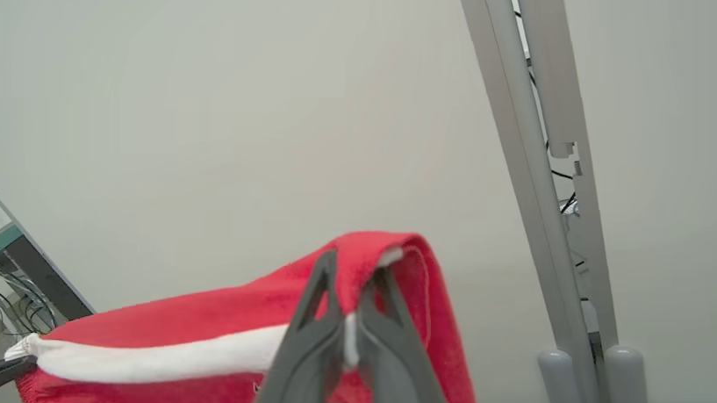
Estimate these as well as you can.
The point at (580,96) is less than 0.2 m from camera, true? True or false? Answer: False.
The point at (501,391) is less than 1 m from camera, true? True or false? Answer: True.
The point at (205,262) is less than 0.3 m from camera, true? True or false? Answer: False.
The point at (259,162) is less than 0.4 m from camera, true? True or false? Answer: False.
